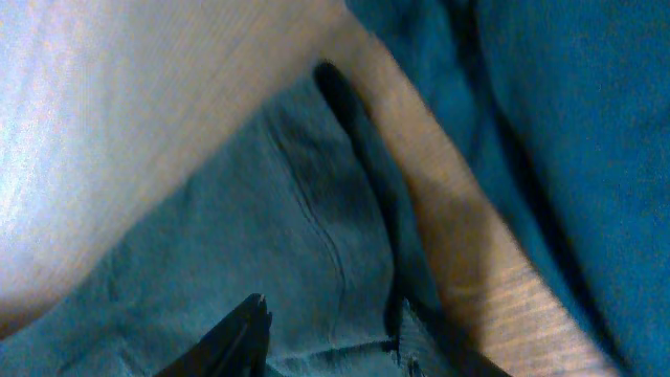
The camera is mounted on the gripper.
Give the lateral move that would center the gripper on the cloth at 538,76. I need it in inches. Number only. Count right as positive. +1.5
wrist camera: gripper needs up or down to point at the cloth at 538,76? up
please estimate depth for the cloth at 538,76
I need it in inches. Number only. 2.4
